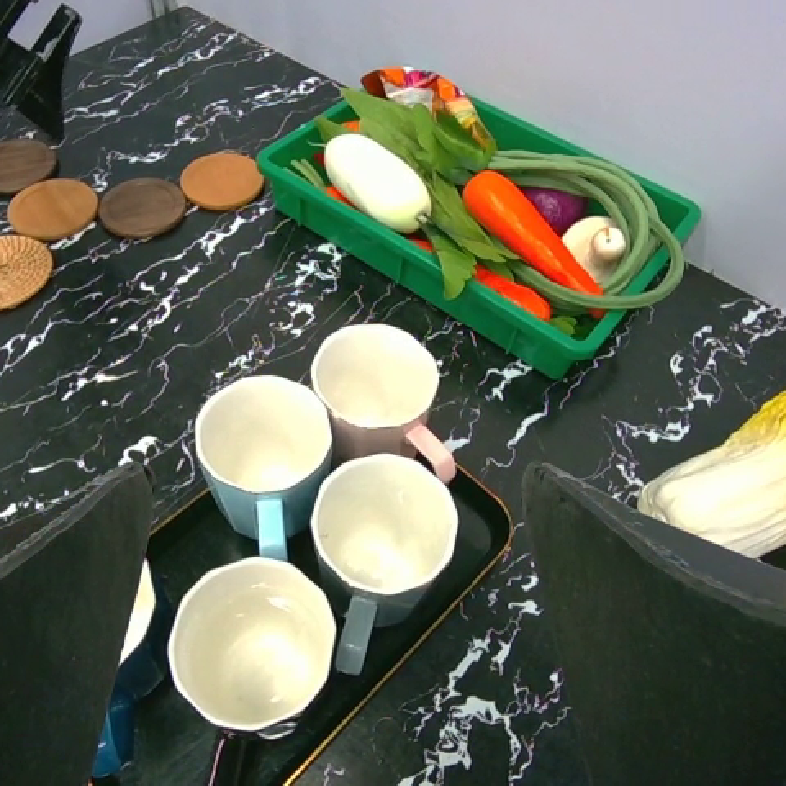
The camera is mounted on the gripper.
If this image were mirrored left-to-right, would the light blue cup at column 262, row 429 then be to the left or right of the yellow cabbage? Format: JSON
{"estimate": "right"}
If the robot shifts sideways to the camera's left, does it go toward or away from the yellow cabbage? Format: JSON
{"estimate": "away from"}
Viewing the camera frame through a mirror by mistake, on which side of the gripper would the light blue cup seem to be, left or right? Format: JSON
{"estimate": "right"}
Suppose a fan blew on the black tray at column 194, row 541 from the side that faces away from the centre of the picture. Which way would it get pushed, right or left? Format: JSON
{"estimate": "right"}
